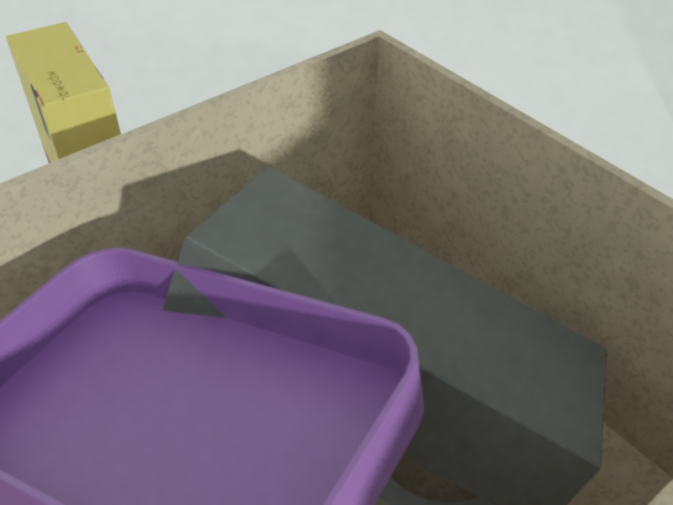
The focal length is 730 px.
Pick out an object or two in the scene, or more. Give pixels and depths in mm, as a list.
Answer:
- box [465,332]: 354 mm

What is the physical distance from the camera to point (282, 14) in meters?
2.37

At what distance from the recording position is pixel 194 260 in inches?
13.29

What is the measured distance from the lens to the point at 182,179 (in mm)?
421

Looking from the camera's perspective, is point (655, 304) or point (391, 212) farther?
point (391, 212)

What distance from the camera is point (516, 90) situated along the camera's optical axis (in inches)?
80.90

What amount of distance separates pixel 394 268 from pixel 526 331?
75 mm

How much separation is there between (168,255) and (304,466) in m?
0.21

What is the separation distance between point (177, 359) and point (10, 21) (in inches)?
92.33

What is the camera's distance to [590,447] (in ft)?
1.06

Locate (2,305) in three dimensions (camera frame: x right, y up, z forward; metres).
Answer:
(-0.177, -0.028, 0.389)

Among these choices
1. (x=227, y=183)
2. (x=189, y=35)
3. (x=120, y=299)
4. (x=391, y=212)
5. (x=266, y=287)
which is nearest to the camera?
(x=266, y=287)

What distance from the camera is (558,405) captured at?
33.7cm

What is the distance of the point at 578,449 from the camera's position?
0.32 meters

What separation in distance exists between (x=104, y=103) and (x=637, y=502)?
0.38 meters

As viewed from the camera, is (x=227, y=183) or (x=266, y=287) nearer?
(x=266, y=287)

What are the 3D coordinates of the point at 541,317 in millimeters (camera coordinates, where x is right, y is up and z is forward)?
(109, -35, 389)

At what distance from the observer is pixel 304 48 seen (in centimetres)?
221.3
